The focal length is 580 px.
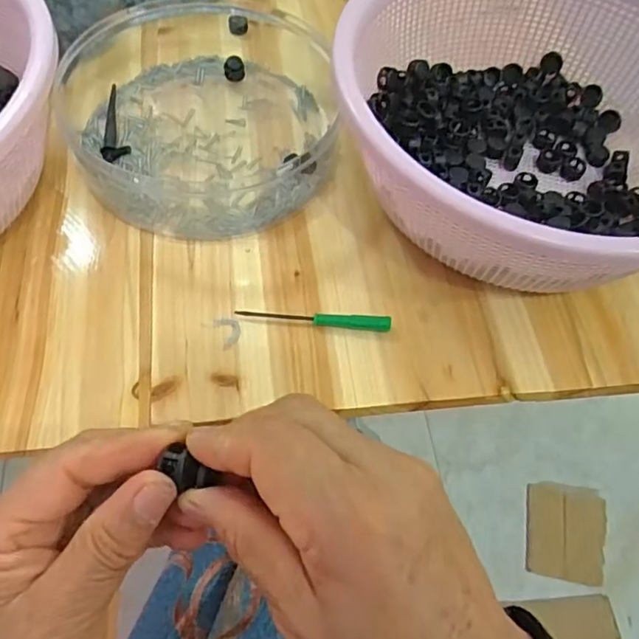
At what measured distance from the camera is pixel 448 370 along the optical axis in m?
0.363

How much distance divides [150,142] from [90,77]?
0.098 meters

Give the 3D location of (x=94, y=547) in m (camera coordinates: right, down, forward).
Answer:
(-0.077, 0.078, 0.200)

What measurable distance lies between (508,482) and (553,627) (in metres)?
0.252

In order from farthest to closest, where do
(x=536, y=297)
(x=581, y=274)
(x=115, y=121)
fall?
(x=115, y=121)
(x=536, y=297)
(x=581, y=274)

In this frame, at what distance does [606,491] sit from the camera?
3.765ft

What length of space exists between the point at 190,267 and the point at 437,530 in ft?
0.885

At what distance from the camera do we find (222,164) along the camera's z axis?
0.431 metres

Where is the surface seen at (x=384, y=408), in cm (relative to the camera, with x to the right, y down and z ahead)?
(3.9, 5.4, 35.1)

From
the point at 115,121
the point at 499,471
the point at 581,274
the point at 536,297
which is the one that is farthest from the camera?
the point at 499,471

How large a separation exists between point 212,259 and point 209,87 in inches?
6.74

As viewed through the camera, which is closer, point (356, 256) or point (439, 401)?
point (439, 401)

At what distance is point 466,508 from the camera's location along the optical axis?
1.099 m

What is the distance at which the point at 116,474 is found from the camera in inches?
8.27

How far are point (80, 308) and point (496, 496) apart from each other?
0.963m

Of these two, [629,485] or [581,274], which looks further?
[629,485]

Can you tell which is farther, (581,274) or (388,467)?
(581,274)

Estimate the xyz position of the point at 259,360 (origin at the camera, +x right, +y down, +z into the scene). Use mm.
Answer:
(-37, 25, 358)

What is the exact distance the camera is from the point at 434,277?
1.309 ft

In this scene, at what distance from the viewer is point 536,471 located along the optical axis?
1.166m

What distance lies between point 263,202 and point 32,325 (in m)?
0.172

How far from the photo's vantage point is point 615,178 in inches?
17.32

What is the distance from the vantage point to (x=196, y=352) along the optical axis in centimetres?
35.9
